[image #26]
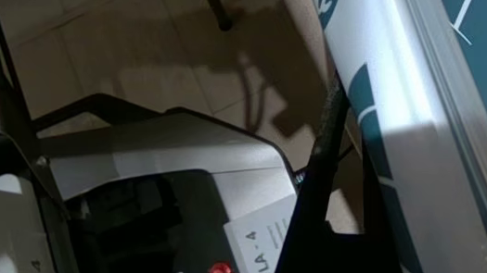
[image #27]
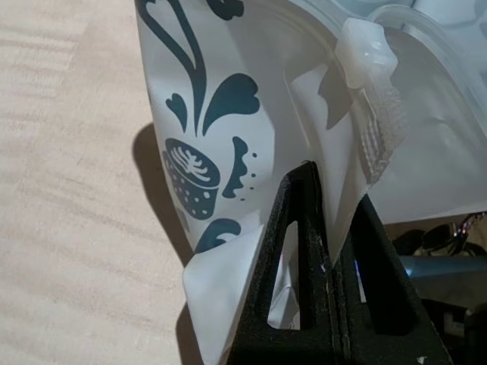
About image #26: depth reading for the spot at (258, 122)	1.027 meters
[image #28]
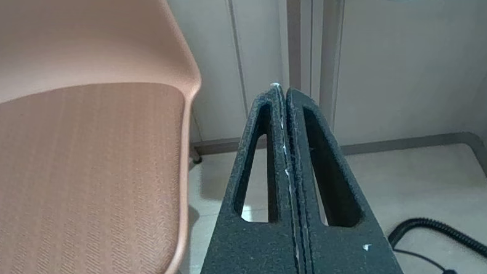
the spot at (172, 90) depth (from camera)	0.536 meters
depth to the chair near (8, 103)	0.523 meters
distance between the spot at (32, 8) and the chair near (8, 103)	0.127 meters
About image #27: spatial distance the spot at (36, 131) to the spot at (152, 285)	0.080 meters
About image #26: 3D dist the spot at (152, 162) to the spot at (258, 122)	0.273 meters
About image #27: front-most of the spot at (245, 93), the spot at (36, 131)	The spot at (245, 93)
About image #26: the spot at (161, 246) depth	0.790 meters
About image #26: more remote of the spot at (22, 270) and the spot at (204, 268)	The spot at (204, 268)
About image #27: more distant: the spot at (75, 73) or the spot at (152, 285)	The spot at (75, 73)
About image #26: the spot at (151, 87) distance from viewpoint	1.096 meters
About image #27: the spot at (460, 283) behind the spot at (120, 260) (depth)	0.563 meters
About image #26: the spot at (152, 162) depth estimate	0.800 meters
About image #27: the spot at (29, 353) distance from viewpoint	0.164 meters
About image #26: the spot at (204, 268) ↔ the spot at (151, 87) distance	0.434 meters
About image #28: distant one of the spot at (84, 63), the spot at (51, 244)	The spot at (84, 63)
